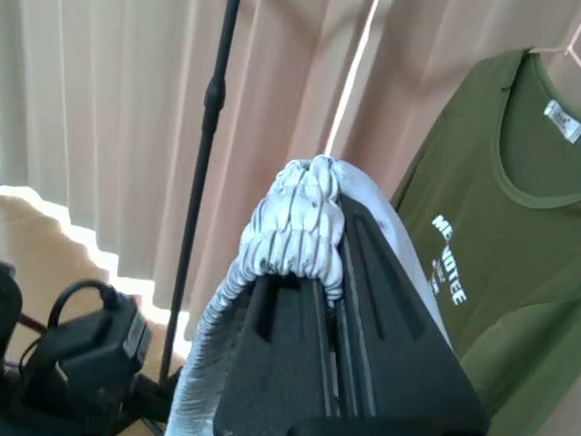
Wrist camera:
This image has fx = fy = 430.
[INFO] the point at (x=65, y=167) depth value: 1237 mm
[INFO] range to the point at (x=79, y=58): 1025 mm
[INFO] estimated depth of the point at (x=400, y=15): 631 mm
[INFO] closest between the point at (x=171, y=30) and the point at (x=529, y=23): the point at (x=529, y=23)
[INFO] the point at (x=79, y=43) distance from viewpoint: 1004 mm
[INFO] the point at (x=65, y=167) to the point at (x=79, y=58) dist: 347 mm
